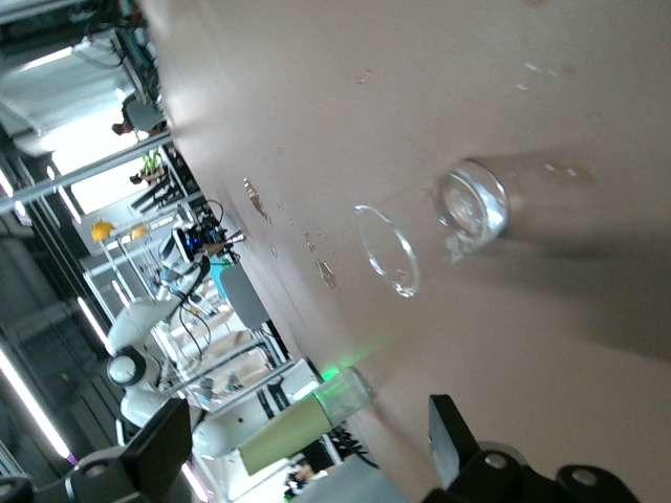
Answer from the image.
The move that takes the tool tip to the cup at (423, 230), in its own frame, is 49 mm to the right, 68 mm up and 24 mm forward.
